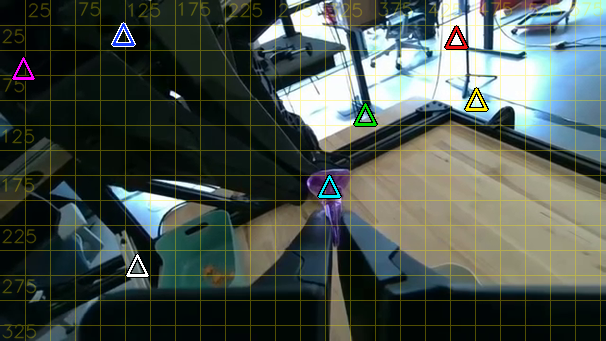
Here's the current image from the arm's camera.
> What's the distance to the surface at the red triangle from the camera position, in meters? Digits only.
3.35
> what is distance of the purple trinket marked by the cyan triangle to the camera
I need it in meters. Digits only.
0.11
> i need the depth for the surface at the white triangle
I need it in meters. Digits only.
0.56
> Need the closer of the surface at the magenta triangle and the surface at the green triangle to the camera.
surface at the magenta triangle
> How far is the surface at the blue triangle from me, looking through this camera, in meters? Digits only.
0.11
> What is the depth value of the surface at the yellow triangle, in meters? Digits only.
2.37
